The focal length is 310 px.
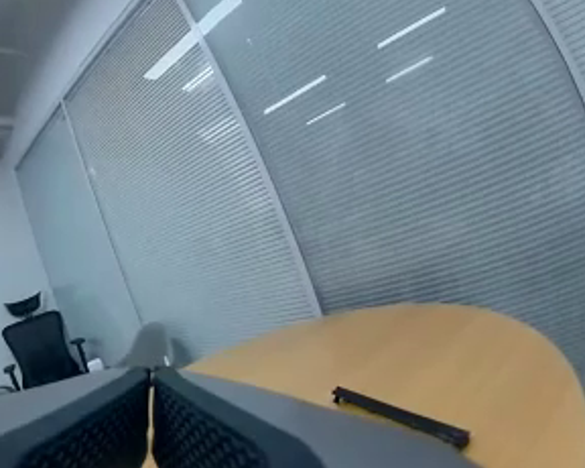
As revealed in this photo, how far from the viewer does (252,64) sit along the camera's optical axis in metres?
1.135

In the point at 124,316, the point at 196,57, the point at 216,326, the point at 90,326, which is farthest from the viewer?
the point at 90,326

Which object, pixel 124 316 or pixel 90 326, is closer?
pixel 124 316

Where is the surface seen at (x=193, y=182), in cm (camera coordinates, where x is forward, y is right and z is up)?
(134.4, -43.3, 23.8)

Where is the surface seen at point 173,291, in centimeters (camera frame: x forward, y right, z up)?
(153.1, -60.4, -31.5)

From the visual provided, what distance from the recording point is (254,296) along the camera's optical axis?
1.360 meters

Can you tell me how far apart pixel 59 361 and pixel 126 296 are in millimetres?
1077

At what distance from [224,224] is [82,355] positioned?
1681 millimetres

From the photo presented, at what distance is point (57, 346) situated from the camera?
193.7 centimetres

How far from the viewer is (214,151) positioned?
127.6 centimetres

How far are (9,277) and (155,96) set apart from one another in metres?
2.090

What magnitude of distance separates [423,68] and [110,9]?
5.229ft

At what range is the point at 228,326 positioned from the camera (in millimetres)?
1447

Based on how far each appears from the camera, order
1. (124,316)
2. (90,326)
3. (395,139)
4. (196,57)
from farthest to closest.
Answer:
(90,326) > (124,316) > (196,57) > (395,139)

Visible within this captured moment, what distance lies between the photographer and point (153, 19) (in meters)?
1.213

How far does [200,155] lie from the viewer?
130.3 cm

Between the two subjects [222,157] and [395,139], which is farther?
[222,157]

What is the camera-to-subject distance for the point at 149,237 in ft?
4.971

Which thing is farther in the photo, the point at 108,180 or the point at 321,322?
the point at 108,180

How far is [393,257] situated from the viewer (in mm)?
1138

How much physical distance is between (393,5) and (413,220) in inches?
27.55

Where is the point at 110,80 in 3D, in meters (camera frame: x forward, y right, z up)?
(1.379, -0.938, 0.876)

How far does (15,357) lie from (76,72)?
88.11 inches
